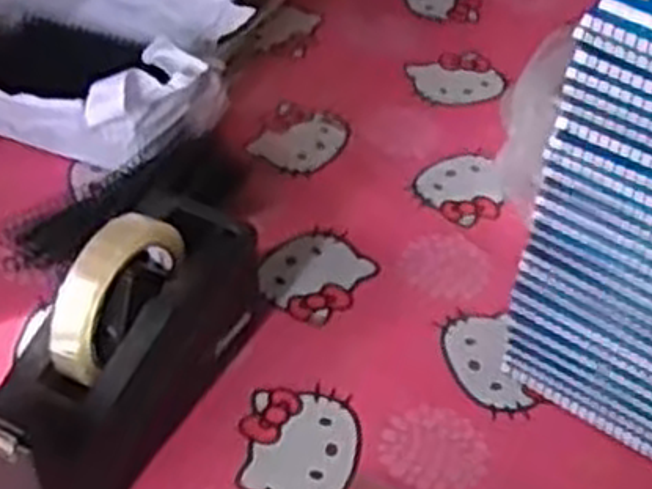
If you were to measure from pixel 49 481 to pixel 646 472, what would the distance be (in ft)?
1.156

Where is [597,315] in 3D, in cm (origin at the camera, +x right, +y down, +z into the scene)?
(16.3, 4.3, 66.2)

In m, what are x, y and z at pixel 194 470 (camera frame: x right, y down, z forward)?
(-0.077, 0.134, 0.682)

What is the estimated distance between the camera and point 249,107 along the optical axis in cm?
94.0

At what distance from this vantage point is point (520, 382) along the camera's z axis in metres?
0.738

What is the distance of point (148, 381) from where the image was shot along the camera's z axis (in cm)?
65.4

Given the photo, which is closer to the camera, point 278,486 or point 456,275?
point 278,486

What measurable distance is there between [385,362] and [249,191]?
17.9 centimetres

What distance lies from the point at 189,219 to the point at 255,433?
139mm

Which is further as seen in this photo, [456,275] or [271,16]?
[271,16]

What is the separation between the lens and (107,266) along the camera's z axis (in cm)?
62.6

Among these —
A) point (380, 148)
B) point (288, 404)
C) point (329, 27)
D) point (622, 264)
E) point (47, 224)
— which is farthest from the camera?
point (329, 27)

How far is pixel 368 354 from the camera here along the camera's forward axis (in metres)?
0.752

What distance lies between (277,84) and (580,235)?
403mm

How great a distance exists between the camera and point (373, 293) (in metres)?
0.793

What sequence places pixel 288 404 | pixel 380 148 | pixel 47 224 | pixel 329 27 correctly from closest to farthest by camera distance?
1. pixel 288 404
2. pixel 47 224
3. pixel 380 148
4. pixel 329 27

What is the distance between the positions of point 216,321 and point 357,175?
229 mm

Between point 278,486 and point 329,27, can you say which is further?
point 329,27

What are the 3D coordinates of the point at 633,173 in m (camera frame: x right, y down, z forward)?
(0.166, -0.038, 0.587)

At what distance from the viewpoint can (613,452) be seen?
697mm

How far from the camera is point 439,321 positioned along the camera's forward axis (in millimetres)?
774

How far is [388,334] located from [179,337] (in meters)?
0.161

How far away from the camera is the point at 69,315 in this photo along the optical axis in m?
0.626
